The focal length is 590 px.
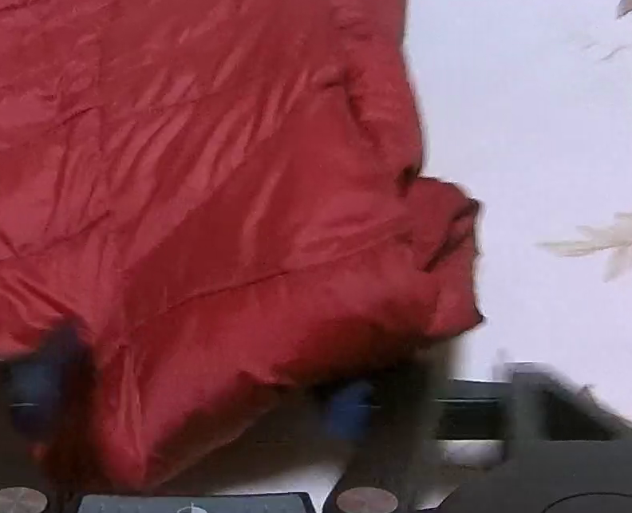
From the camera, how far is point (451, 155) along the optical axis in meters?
0.233

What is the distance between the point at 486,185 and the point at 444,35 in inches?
3.54

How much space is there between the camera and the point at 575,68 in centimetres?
24.3

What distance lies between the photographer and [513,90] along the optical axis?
0.244 meters

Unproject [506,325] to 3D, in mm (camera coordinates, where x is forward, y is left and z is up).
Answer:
(194, -65, -24)

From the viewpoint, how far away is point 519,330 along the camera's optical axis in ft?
0.629

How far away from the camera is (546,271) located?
200 mm

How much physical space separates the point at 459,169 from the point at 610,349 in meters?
0.091

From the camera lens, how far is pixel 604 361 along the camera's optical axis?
180mm

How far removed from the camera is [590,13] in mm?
257

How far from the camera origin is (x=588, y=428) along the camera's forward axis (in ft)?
0.266

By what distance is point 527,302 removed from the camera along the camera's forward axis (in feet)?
0.642

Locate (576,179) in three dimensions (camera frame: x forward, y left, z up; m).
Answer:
(0.216, -0.103, 0.026)

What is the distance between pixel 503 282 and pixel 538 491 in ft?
0.471

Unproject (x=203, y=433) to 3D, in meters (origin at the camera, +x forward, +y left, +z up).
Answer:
(0.112, 0.021, -0.035)
